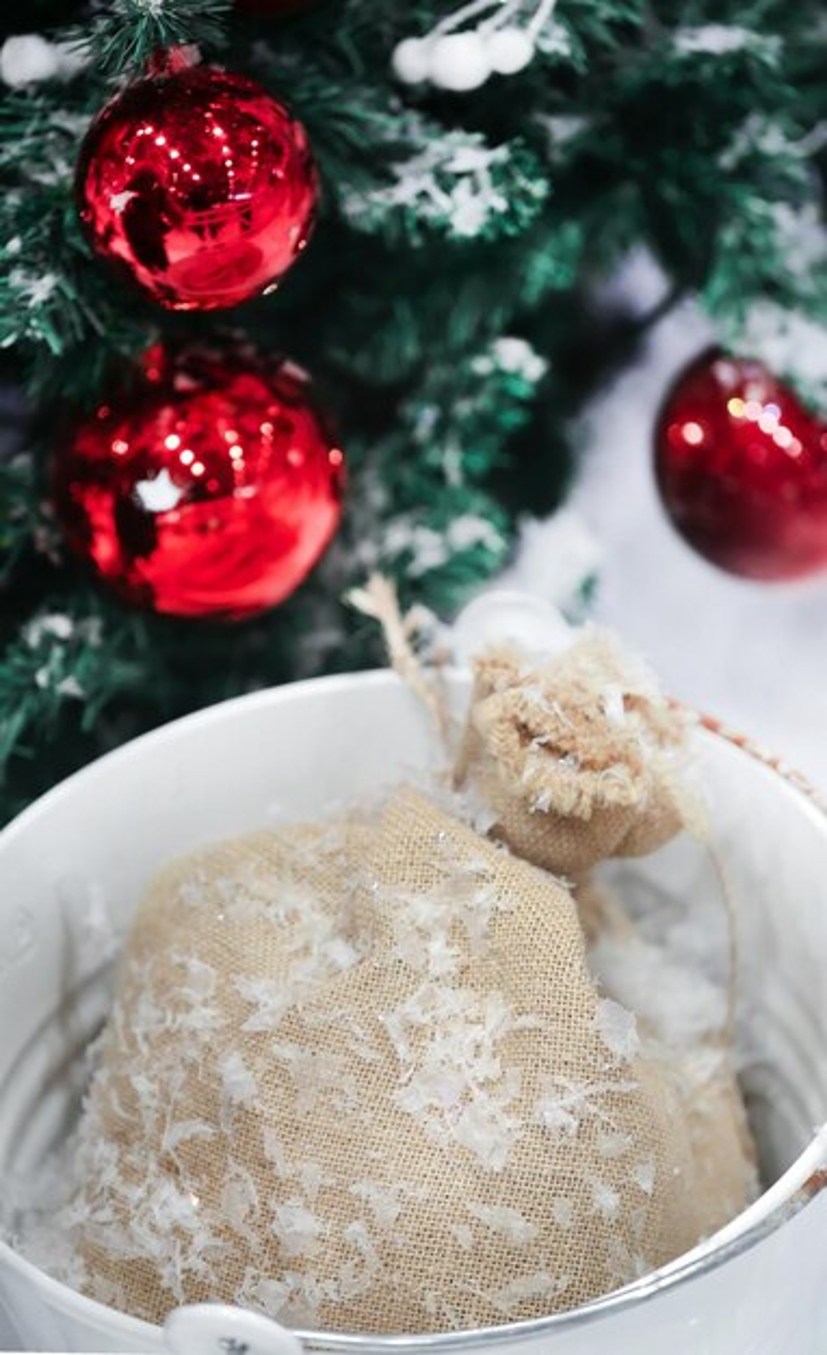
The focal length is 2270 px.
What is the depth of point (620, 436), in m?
0.816
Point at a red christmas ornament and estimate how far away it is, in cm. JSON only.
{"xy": [202, 485], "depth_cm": 65.7}
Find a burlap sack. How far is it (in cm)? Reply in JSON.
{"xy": [373, 1092], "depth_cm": 54.6}
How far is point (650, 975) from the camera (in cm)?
63.5
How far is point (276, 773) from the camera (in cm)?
65.8
